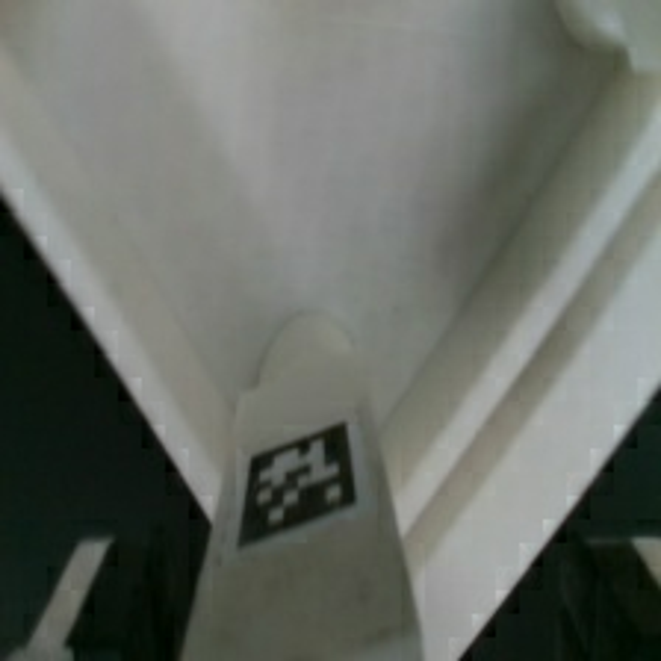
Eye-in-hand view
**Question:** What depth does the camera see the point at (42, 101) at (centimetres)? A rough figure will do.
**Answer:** 13 cm.

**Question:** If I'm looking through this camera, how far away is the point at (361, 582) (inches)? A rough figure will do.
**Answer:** About 3 in from the camera.

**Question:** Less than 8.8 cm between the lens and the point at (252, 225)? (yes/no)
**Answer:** no

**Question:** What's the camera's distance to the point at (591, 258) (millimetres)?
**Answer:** Roughly 120 mm.

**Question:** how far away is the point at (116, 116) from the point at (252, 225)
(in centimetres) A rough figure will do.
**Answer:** About 4 cm, straight-line.

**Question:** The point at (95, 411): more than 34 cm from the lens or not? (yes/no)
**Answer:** no

